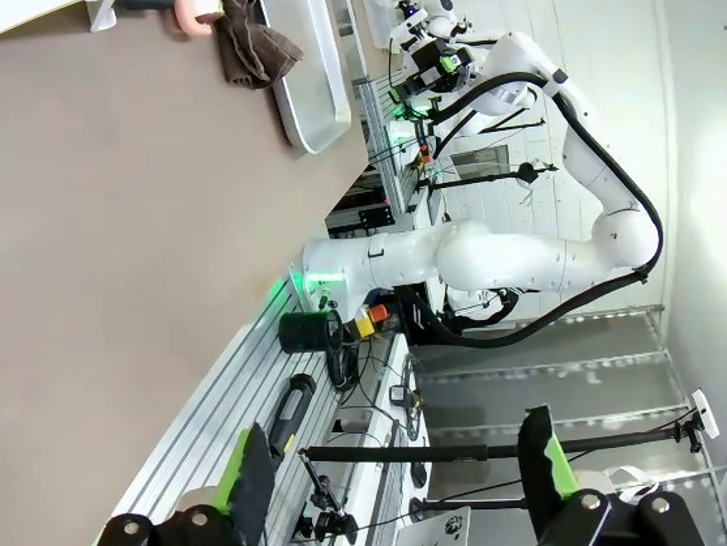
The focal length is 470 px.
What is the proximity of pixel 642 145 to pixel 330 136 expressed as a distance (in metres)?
3.425

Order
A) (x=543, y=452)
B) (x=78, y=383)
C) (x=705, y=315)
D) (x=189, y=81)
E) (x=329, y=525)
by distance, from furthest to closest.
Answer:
(x=705, y=315)
(x=329, y=525)
(x=189, y=81)
(x=78, y=383)
(x=543, y=452)

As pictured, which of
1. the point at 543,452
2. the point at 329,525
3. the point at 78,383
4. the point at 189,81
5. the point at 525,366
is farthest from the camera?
the point at 525,366

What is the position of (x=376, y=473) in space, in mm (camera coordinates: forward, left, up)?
(973, -30, -437)

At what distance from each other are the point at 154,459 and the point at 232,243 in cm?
28.4

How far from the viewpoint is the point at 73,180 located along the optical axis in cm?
29.8

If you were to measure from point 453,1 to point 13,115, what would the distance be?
11.840 ft

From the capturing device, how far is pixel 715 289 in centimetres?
262.3

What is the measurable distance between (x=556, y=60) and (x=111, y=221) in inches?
143.21

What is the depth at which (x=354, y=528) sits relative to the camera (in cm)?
78.4

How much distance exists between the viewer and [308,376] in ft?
2.917

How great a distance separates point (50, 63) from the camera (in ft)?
0.890

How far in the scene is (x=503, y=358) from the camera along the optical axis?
4009 millimetres

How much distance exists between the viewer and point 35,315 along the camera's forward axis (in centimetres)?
25.9

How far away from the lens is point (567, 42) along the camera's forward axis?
307.1 centimetres

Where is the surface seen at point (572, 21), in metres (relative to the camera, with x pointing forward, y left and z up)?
(2.987, -1.578, 1.894)

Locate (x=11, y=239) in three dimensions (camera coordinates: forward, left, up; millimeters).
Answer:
(244, 225, 22)

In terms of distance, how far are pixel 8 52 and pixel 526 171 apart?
8.121ft

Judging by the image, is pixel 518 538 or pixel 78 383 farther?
pixel 518 538

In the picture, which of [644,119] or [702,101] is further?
[644,119]

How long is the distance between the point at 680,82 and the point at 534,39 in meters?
1.159

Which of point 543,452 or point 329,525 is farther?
point 329,525

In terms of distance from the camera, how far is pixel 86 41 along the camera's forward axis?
305 millimetres
